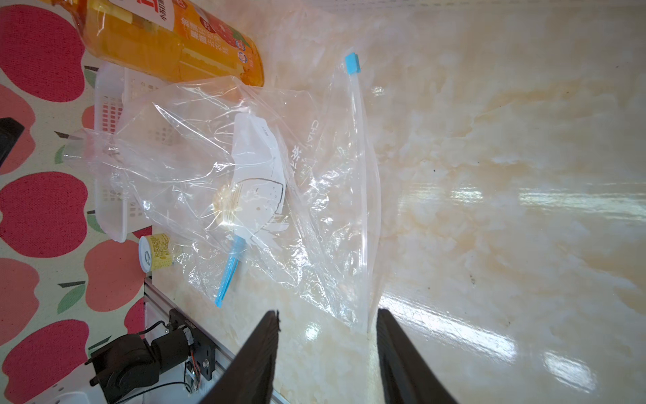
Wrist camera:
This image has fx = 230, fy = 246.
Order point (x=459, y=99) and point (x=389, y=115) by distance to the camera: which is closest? point (x=459, y=99)
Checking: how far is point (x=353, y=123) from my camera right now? 253 mm
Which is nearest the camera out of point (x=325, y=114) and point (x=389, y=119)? point (x=389, y=119)
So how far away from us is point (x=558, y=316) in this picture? 161 mm
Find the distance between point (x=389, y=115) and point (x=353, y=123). 40 mm
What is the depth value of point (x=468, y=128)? 190 mm
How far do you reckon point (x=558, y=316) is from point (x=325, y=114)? 264 mm
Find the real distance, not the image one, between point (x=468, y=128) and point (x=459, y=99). 25 mm
